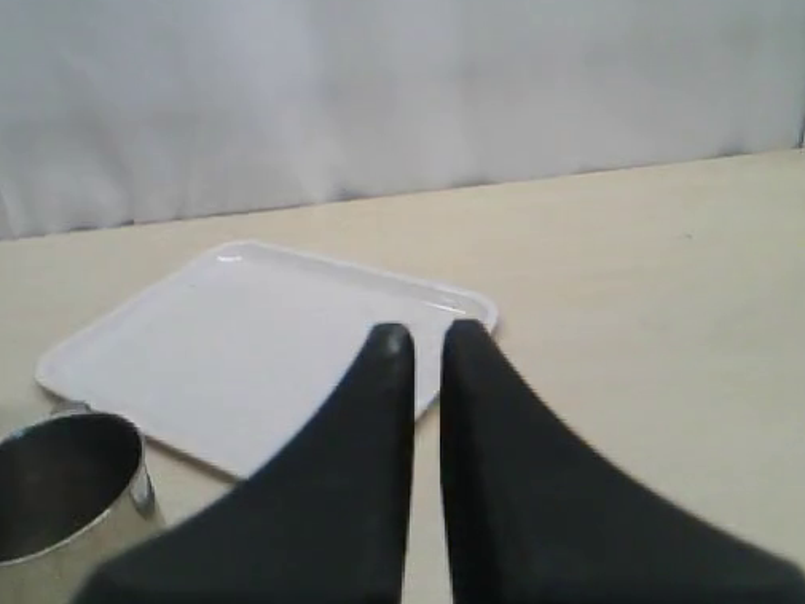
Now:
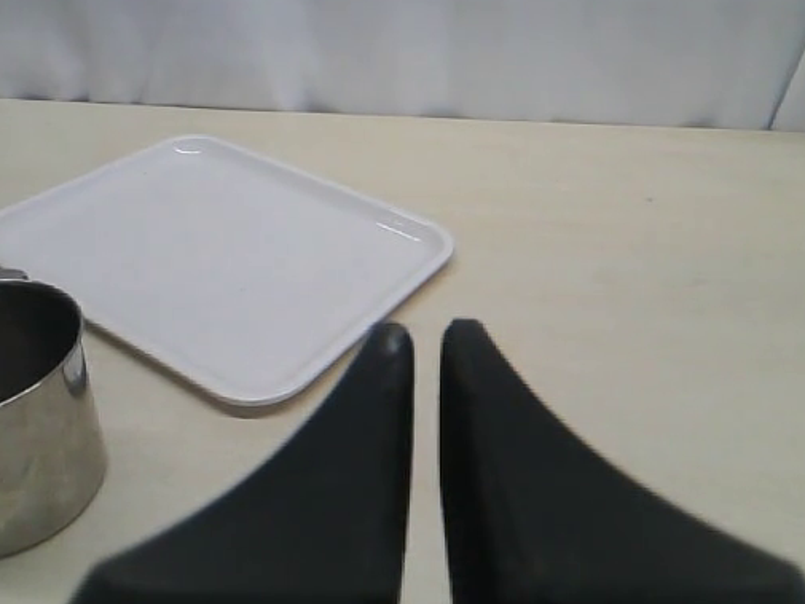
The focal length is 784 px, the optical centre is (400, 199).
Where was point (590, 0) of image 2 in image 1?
[595, 52]
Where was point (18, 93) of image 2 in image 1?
[66, 226]
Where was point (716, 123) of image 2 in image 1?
[744, 150]
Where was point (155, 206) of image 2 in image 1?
[204, 316]
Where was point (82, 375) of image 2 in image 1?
[149, 495]
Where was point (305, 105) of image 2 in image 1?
[337, 195]
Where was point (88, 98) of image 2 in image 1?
[132, 220]
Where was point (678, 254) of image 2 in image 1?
[726, 287]
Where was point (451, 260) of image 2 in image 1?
[497, 327]
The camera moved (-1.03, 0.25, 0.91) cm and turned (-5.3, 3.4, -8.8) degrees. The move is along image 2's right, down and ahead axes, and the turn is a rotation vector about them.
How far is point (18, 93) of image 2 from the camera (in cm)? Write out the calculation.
In image 1: (66, 226)
Lens distortion: small
Without the rotation = (66, 226) rotated by (5.3, -3.4, 8.8) degrees = (14, 97)
Disparity in x = 14 - 18 = -4 px, too small to triangulate
Depth by eye ≈ 71.3 cm
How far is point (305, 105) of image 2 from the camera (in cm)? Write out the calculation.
In image 1: (337, 195)
Lens distortion: small
Without the rotation = (337, 195) rotated by (5.3, -3.4, 8.8) degrees = (297, 109)
Disparity in x = 297 - 305 = -8 px, too small to triangulate
Depth by eye ≈ 70.9 cm
